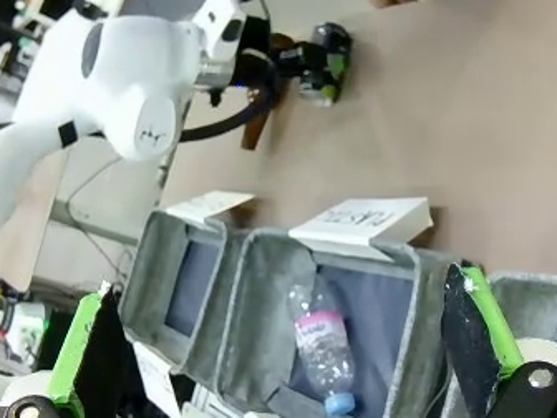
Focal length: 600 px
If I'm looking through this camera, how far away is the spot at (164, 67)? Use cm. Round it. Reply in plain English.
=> The distance between the lens and the spot at (164, 67) is 62 cm.
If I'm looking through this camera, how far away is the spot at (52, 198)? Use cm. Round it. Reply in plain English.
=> The distance between the lens and the spot at (52, 198) is 180 cm.
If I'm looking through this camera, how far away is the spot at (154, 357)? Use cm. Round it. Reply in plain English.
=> The distance between the lens and the spot at (154, 357) is 84 cm.
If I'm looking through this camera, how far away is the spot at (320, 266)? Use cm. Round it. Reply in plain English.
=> The distance between the lens and the spot at (320, 266) is 73 cm.
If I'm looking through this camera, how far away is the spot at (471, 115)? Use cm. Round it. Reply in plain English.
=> The distance between the lens and the spot at (471, 115) is 65 cm.
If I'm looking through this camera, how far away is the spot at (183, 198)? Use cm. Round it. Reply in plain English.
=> The distance between the lens and the spot at (183, 198) is 112 cm.
